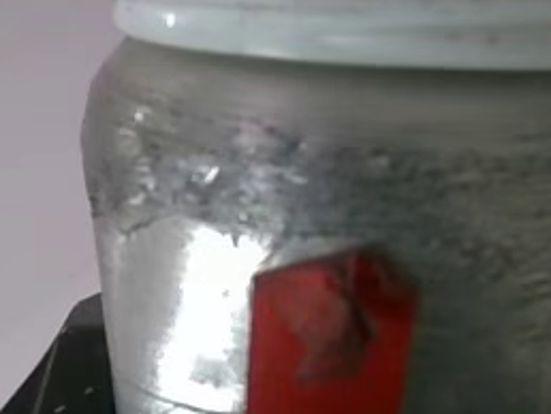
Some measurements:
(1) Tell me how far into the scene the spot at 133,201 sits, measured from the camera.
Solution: 0.060 meters
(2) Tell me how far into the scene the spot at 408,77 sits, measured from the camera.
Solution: 0.056 meters
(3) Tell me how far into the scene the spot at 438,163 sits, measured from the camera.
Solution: 0.054 meters
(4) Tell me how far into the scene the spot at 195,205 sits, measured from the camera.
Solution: 0.057 meters
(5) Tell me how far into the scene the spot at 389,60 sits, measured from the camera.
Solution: 0.056 meters
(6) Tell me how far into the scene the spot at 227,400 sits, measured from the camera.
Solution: 0.058 meters
